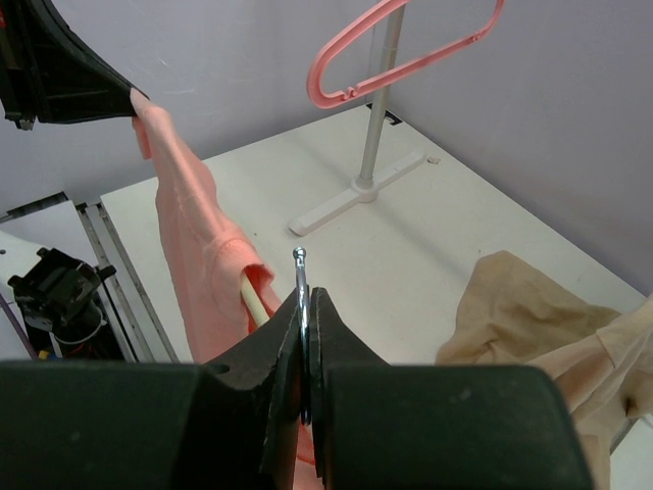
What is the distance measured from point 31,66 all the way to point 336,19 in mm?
715

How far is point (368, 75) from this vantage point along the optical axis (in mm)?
1024

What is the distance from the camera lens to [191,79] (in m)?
0.77

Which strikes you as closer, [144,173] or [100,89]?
[100,89]

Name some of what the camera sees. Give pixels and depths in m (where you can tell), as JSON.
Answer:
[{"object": "hanger", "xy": [253, 305]}, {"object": "shirt", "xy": [200, 255], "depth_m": 0.224}]

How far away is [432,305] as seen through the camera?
64.8cm

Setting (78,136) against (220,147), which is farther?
(220,147)

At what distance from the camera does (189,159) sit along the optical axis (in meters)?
0.23

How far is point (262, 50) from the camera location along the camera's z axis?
2.664 feet

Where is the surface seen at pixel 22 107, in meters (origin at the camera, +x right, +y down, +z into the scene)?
(-0.237, -0.112, 0.308)

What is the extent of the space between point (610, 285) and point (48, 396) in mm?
840

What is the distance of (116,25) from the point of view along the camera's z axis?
0.64 metres

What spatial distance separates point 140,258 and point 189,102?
333mm

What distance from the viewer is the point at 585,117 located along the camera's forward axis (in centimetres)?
66.0

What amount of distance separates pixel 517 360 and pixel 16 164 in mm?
881

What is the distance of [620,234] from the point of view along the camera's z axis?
2.267 feet

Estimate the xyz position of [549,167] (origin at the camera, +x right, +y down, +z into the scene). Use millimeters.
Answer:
(420, -157, 748)

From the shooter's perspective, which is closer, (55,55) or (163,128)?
(163,128)
